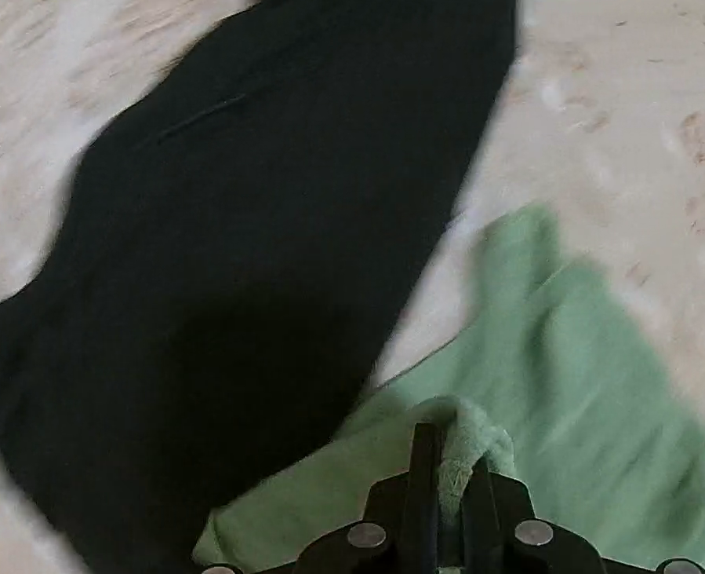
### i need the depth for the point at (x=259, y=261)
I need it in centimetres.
24.0 cm

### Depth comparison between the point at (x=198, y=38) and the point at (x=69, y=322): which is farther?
the point at (x=198, y=38)

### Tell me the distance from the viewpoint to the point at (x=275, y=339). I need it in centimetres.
23.2 cm

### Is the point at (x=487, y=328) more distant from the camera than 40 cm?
no

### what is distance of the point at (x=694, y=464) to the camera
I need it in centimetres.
22.1 cm

